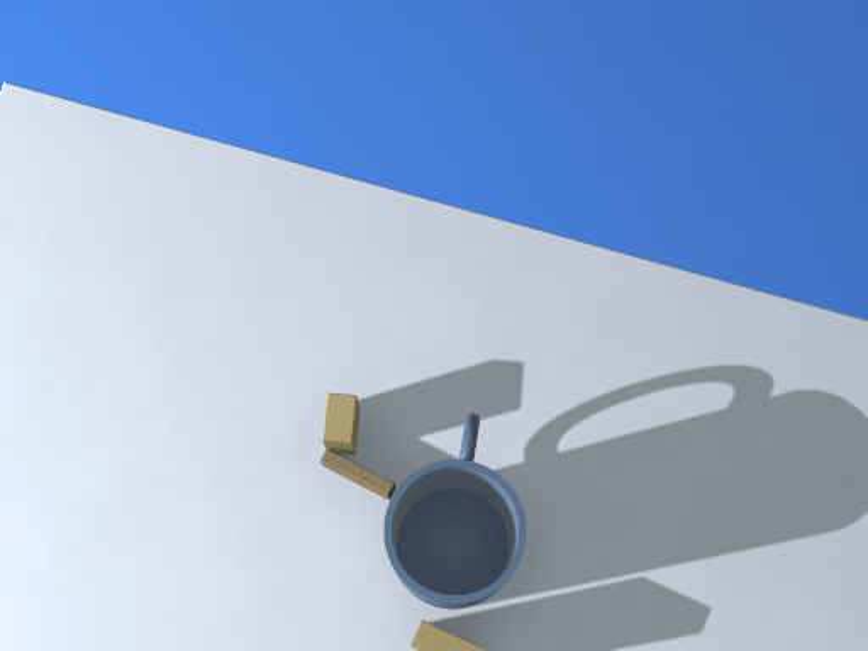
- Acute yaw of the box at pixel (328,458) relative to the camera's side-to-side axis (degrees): 27
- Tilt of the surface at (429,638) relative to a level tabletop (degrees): 0
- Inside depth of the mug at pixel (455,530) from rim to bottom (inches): 3.9
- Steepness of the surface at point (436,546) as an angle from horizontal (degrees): 0
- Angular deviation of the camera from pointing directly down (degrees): 15
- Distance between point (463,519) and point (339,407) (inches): 4.8
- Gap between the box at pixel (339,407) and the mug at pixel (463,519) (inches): 2.0
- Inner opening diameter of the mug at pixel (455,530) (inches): 3.2
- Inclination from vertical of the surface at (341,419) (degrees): 90
